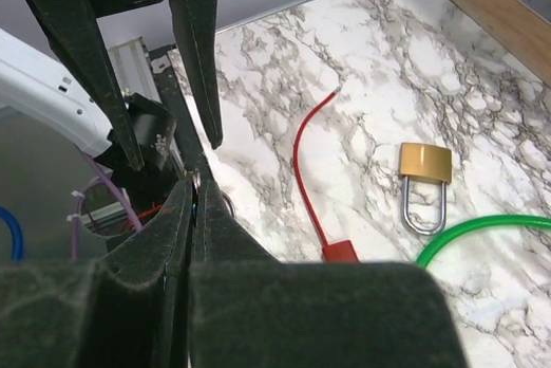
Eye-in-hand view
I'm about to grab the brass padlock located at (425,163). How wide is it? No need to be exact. About 49 millimeters.
